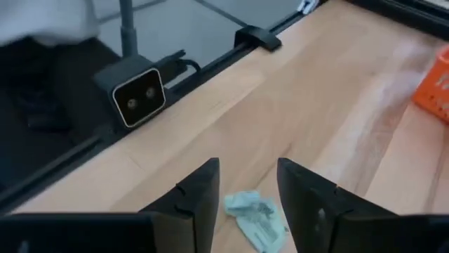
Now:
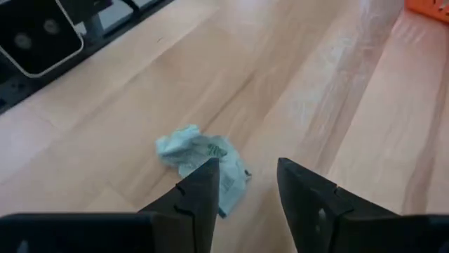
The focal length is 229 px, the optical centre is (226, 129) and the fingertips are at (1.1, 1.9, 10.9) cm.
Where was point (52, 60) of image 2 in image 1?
[142, 115]
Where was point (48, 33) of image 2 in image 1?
[147, 97]
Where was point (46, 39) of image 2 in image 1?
[145, 101]
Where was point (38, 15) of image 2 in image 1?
[145, 85]
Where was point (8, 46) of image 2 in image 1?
[122, 106]
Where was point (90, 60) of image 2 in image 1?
[165, 112]
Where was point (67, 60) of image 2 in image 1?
[152, 114]
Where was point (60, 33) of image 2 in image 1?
[154, 96]
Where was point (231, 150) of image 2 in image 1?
[276, 210]
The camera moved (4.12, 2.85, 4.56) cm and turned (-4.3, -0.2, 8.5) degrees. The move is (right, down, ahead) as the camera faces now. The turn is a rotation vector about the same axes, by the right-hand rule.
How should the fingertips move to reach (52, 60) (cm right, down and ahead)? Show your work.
Match in image 1: (142, 115)
Lens distortion: small
Corrected for the turn = (142, 115) rotated by (4.3, 0.2, -8.5) degrees = (140, 110)
Shift in x = 140 - 52 = 88 px
Pixels from centre = 140 - 226 = -86 px
Depth = (focal length * move right - pixels from centre * move ahead) / shift = (229 * 4.12 - (-86) * 4.56) / 88 = (943.48 - (-392.16)) / 88 = 1335.64 / 88 = 15.2 cm
Right of the camera: about -11.7 cm
Down from the camera: about -4.6 cm
Offset = (right, down, depth) - fingertips = (-11.7, -4.6, 15.2) - (1.1, 1.9, 10.9) = (-12.8, -6.5, 4.3) cm
Would the fingertips close on that exact spot? no
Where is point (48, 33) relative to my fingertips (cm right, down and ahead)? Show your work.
Match in image 1: (147, 97)
Lens distortion: small
Corrected for the turn = (147, 97) rotated by (4.3, 0.2, -8.5) degrees = (142, 92)
Shift in x = 142 - 48 = 94 px
Pixels from centre = 142 - 226 = -84 px
Depth = (focal length * move right - pixels from centre * move ahead) / shift = (229 * 4.12 - (-84) * 4.56) / 94 = (943.48 - (-383.04)) / 94 = 1326.52 / 94 = 14.1 cm
Right of the camera: about -11.2 cm
Down from the camera: about -6.0 cm
Offset = (right, down, depth) - fingertips = (-11.2, -6.0, 14.1) - (1.1, 1.9, 10.9) = (-12.3, -7.9, 3.2) cm
Would the fingertips close on that exact spot? no
